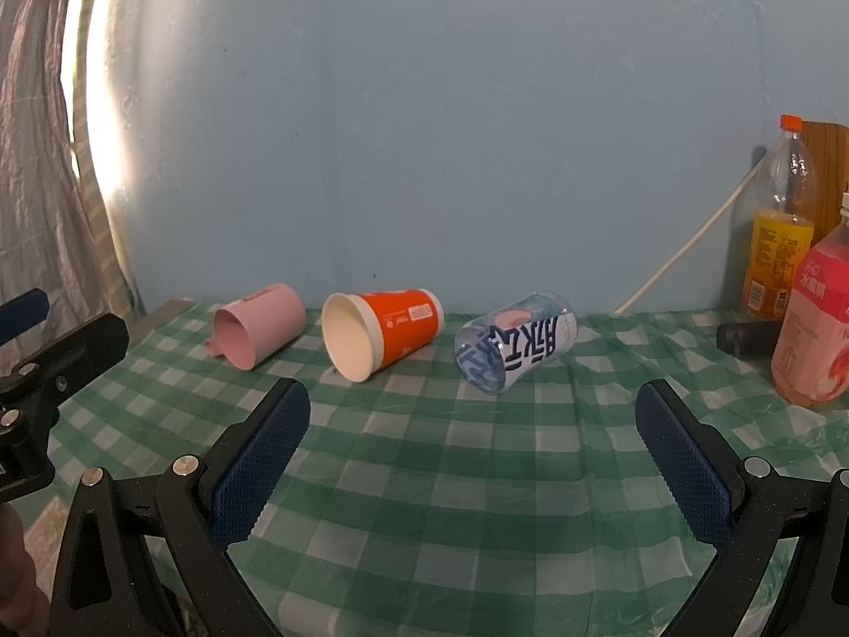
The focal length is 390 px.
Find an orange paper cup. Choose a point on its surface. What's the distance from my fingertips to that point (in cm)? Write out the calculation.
Where the fingertips would meet: pixel (477, 380), depth ≈ 12.9 cm
Orange paper cup: pixel (400, 323), depth ≈ 36.7 cm
Forward = object depth − fingertip depth = 36.7 − 12.9 = 23.8 cm
Right of the fingertips ≈ -7.2 cm
Down from the fingertips ≈ 1.2 cm
Straight-line distance = √(forward² + right² + down²) = √(23.8² + (-7.2)² + 1.2²) = 24.9 cm
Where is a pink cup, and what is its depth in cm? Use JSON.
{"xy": [252, 327], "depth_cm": 35.3}
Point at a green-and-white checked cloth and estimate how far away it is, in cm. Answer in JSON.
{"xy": [442, 529], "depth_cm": 20.7}
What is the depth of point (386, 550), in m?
0.189
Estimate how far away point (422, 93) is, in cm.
42.1
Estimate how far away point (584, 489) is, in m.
0.231
